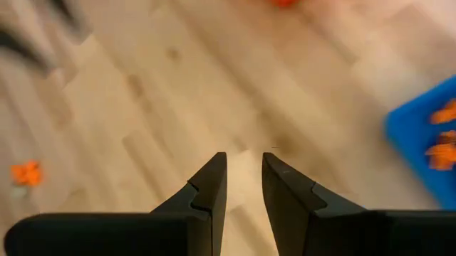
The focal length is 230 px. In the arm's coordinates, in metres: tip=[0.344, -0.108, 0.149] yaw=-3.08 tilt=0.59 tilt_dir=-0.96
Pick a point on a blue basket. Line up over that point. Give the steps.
Blue basket: at (412, 134)
Where the gripper would land: (283, 162)
Error right in the picture ≈ 0.119 m
Error up in the picture ≈ 0.026 m
Picture right, in the arm's axes = (cos(yaw), sin(yaw)) = (cos(-3.08), sin(-3.08)) = (-0.998, -0.062)
Picture up, in the arm's axes = (-sin(yaw), cos(yaw)) = (0.062, -0.998)
Move = error right × picture right + error up × picture up = 0.119 × (-0.998, -0.062) + 0.026 × (0.062, -0.998) = (-0.117, -0.033) m
Target = tip + move = (0.344, -0.108) + (-0.117, -0.033) = (0.227, -0.141) m
Length of the move = √((-0.117)² + (-0.033)²) = 0.122 m
Lined up before moving (within 0.02 m)? 0.122 ≥ 0.02, so no
